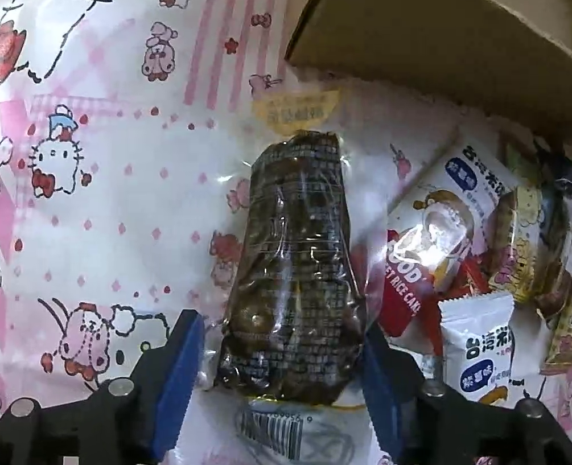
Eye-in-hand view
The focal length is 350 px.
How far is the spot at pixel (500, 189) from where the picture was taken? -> 5.8 inches
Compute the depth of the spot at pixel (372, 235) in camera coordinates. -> 5.4 inches
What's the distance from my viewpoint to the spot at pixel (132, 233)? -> 5.0 inches
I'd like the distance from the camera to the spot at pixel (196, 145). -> 5.3 inches
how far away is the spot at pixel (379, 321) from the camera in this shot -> 5.3 inches
